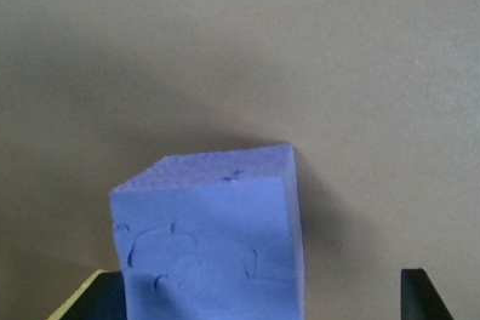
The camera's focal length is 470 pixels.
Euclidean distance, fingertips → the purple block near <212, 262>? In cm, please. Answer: 2 cm.
